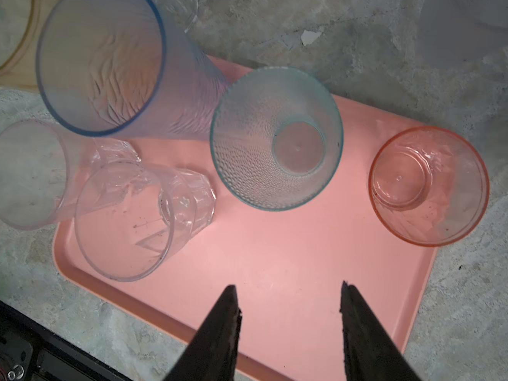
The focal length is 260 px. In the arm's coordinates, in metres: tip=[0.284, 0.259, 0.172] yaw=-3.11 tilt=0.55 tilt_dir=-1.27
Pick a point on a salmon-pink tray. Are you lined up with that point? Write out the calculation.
Salmon-pink tray: at (289, 256)
Going straight down, the gripper lands at: (311, 218)
Gap right in the image: about -0.022 m
Gap up in the image: about -0.035 m
Image right, in the arm's axes = (cos(yaw), sin(yaw)) = (cos(-3.11), sin(-3.11)) = (-1.000, -0.032)
Image up, in the arm's axes = (-sin(yaw), cos(yaw)) = (0.032, -1.000)
Move = gap right * image right + gap up * image up = -0.022 * (-1.000, -0.032) + (-0.035) * (0.032, -1.000) = (0.021, 0.036) m
Target = tip + move = (0.284, 0.259) + (0.021, 0.036) = (0.305, 0.295) m
Length of the move = sqrt(0.021^2 + 0.036^2) = 0.042 m
Lined up (within 0.02 m)? 0.042 >= 0.02, so no
